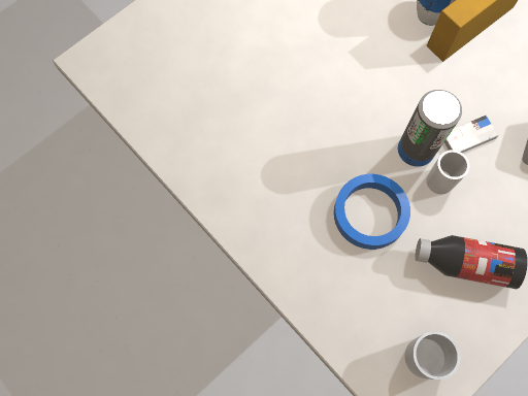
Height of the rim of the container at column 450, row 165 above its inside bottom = 6.2 centimetres
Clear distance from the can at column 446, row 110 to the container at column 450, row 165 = 0.9 centimetres
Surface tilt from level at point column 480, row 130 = 0°
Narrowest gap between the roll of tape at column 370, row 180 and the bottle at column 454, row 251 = 2.2 centimetres
